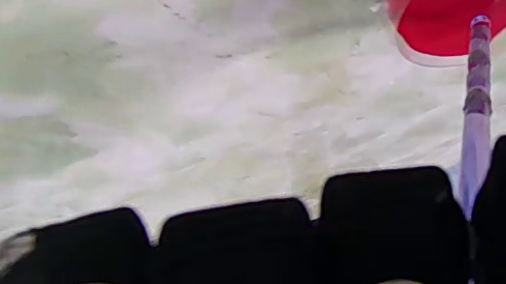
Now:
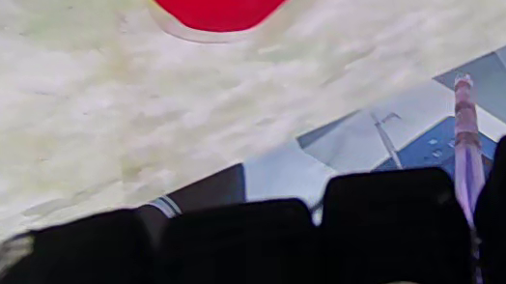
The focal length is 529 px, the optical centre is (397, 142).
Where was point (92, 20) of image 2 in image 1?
[330, 42]
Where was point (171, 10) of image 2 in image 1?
[405, 33]
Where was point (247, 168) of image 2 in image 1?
hidden
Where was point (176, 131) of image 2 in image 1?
[365, 152]
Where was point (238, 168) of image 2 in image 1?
hidden
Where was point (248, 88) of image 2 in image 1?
[444, 111]
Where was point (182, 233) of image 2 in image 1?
on the gripper
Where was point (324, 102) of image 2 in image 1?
out of view
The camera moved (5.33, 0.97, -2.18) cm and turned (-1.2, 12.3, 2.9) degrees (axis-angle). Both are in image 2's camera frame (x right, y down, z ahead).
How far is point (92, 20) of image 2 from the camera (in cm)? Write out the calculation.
In image 1: (330, 42)
Lens distortion: small
Corrected for the turn = (330, 42) rotated by (1.2, -12.3, -2.9) degrees = (203, 31)
Parallax in x = 203 - 92 = 111 px
Pixels from centre = 203 - 397 = -194 px
Depth = (focal length × move right - pixels from centre × move ahead) / parallax = (529 × 5.33 - (-194) × (-2.18)) / 111 = (2819.57 - 422.92) / 111 = 2396.65 / 111 = 21.6 cm
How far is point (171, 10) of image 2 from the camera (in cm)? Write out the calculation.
In image 1: (405, 33)
Lens distortion: small
Corrected for the turn = (405, 33) rotated by (1.2, -12.3, -2.9) degrees = (284, 22)
Parallax in x = 284 - 171 = 113 px
Pixels from centre = 284 - 397 = -113 px
Depth = (focal length × move right - pixels from centre × move ahead) / parallax = (529 × 5.33 - (-113) × (-2.18)) / 113 = (2819.57 - 246.34) / 113 = 2573.23 / 113 = 22.8 cm
